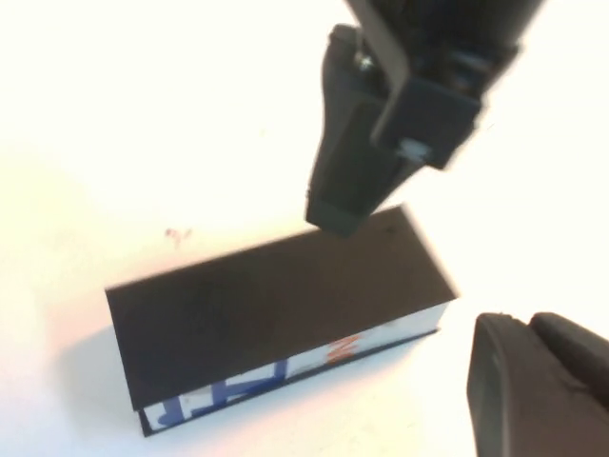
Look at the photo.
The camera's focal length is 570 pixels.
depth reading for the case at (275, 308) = 11.2 in.
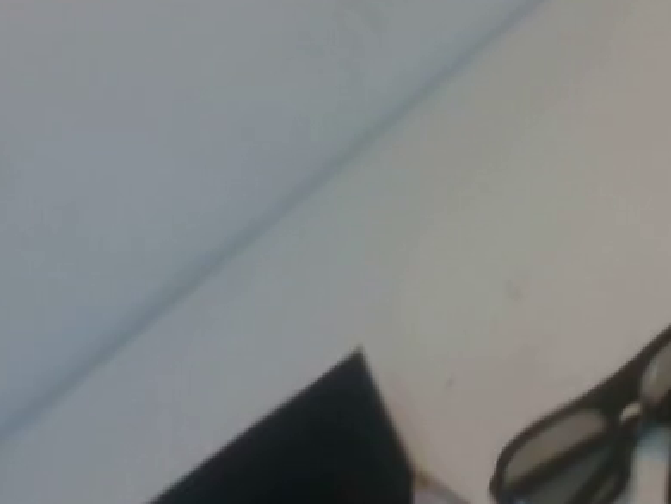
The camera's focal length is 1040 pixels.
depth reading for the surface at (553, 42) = 29.2 in.
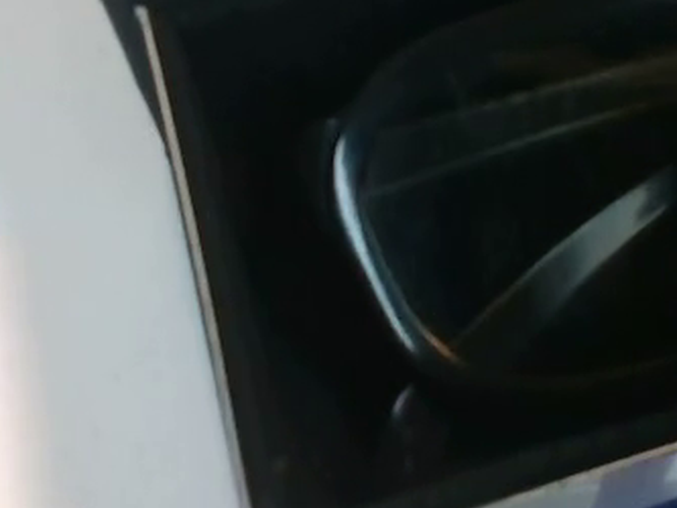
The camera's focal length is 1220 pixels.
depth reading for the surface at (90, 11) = 7.5 in.
